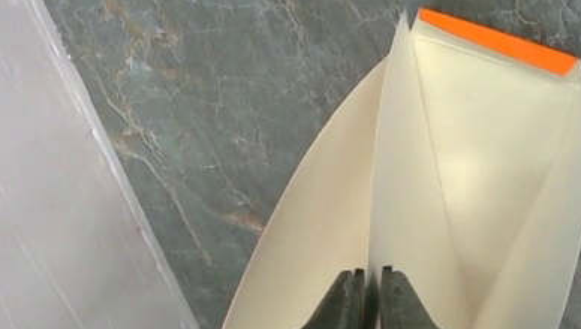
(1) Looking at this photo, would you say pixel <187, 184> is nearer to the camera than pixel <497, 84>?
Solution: No
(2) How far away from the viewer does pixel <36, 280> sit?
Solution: 29.3 centimetres
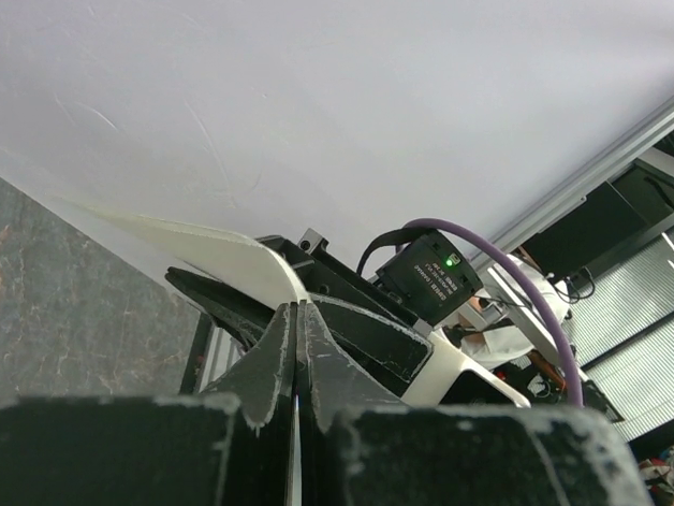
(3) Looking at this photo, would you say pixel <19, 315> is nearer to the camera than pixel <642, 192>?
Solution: Yes
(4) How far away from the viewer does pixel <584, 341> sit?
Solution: 453.4 centimetres
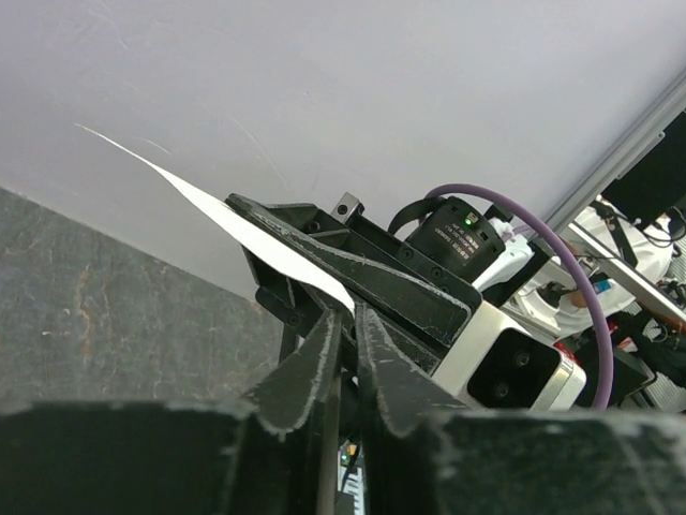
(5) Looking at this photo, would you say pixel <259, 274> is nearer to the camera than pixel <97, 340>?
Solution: Yes
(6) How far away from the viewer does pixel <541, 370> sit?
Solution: 21.1 centimetres
